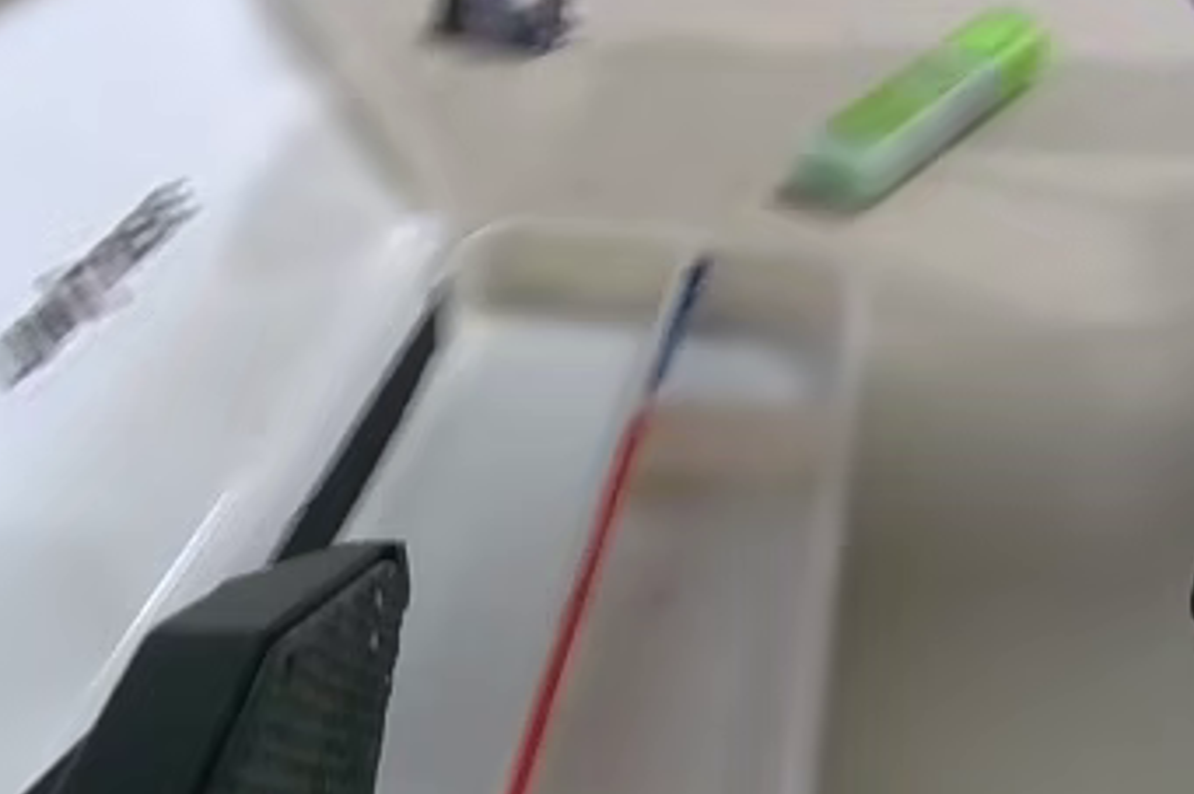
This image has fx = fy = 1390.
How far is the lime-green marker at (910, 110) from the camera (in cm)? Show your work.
Physical span ≈ 2.5 cm
Edges: (887, 81), (943, 153)
Apparent span = √((943 - 887)² + (153 - 81)²) = 91 px
Depth = focal length · physical span / apparent span = 1390 · 2.5 / 91 = 38.2 cm
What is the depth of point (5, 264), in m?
0.192
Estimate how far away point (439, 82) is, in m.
0.384
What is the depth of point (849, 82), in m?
0.398
